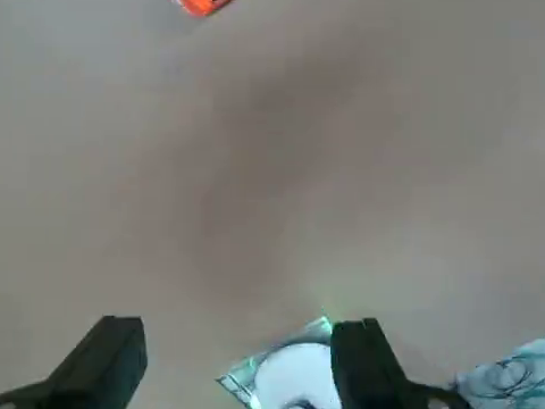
The distance from the camera to point x=442, y=337 exceeds that to point x=520, y=75 by nineteen centimetres.
The distance from the camera to point x=99, y=189 is fifty centimetres.
Point x=168, y=159 sits forty-nine centimetres from the camera.
Of the two, point x=134, y=267 and point x=391, y=309, the one nearest the camera is point x=134, y=267.
